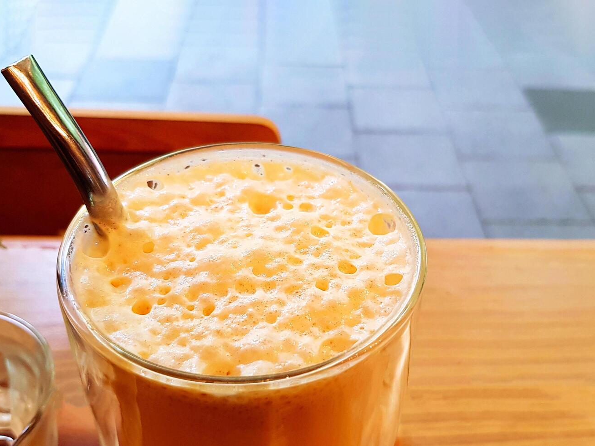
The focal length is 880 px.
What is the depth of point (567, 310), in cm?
30.8
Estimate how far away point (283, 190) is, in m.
0.235
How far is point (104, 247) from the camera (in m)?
0.216
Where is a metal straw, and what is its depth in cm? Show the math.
Position in the image: (66, 140)
Opposite edges: (17, 62), (116, 221)
Size in the image = √((116 - 17)² + (221 - 62)²) = 187 px
Real size ≈ 4.3 cm
Distance from the camera = focal length · real size / size in the image = 880 · 4.3 / 187 = 20.2 cm
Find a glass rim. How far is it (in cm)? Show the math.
Position in the image: (278, 376)
Opposite edges: (59, 299), (424, 267)
Size in the image = √((424 - 59)² + (299 - 267)²) = 366 px
Real size ≈ 8.0 cm
Distance from the camera = focal length · real size / size in the image = 880 · 8.0 / 366 = 19.2 cm
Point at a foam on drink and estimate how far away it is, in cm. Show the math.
Position in the image: (248, 264)
Opposite edges: (74, 276), (414, 251)
Size in the image = √((414 - 74)² + (276 - 251)²) = 341 px
Real size ≈ 8.2 cm
Distance from the camera = focal length · real size / size in the image = 880 · 8.2 / 341 = 21.2 cm
